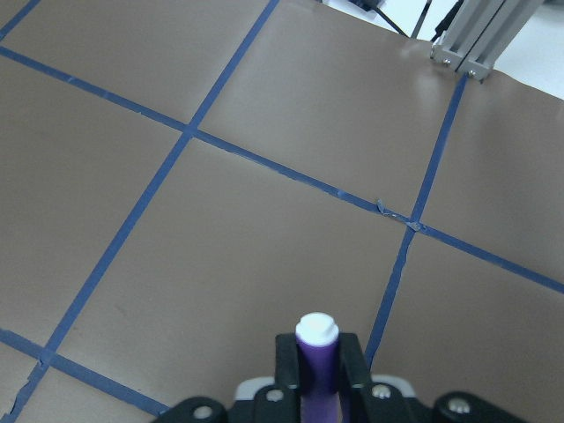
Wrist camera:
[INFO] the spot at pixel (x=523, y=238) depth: 41.4 centimeters
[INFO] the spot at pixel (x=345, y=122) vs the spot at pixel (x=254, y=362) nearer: the spot at pixel (x=254, y=362)
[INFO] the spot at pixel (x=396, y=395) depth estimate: 10.9 centimeters
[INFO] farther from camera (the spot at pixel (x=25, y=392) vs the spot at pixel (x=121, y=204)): the spot at pixel (x=121, y=204)
